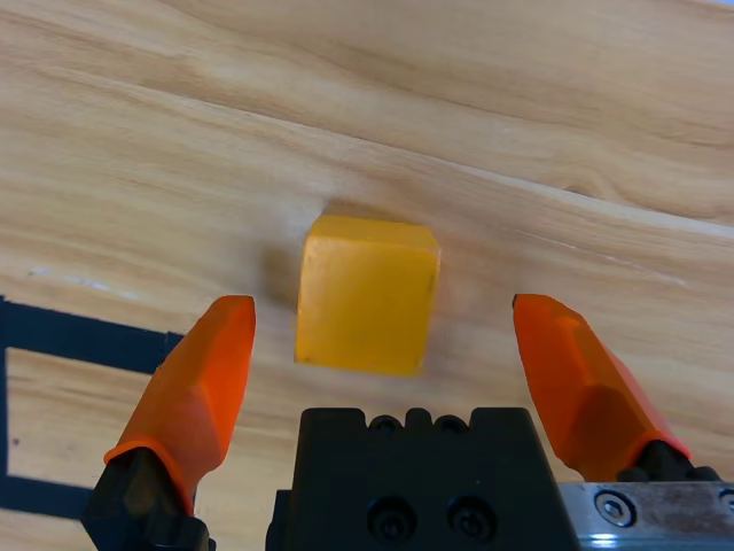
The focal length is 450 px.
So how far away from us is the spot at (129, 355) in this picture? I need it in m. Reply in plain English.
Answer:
The spot at (129, 355) is at a depth of 0.177 m.
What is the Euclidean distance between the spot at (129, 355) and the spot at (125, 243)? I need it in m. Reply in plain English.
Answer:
The Euclidean distance from the spot at (129, 355) to the spot at (125, 243) measures 0.045 m.
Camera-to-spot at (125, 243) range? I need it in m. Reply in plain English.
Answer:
The spot at (125, 243) is at a depth of 0.164 m.
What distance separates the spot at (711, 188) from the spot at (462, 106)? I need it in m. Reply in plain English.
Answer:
Going straight from the spot at (711, 188) to the spot at (462, 106) covers 0.092 m.
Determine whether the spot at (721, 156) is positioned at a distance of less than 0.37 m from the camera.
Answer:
Yes.
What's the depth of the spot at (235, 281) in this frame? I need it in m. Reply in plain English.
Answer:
The estimated depth of the spot at (235, 281) from the camera is 0.168 m.
